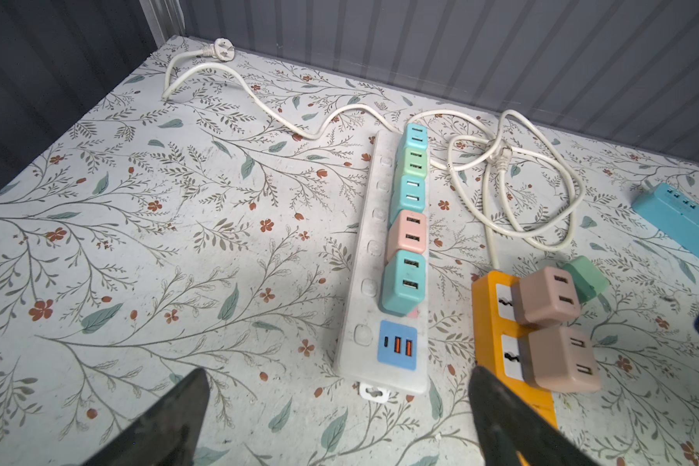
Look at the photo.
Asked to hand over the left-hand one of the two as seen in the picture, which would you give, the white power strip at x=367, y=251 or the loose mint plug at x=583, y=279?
the white power strip
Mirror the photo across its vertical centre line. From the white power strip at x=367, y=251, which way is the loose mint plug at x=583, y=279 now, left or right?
left
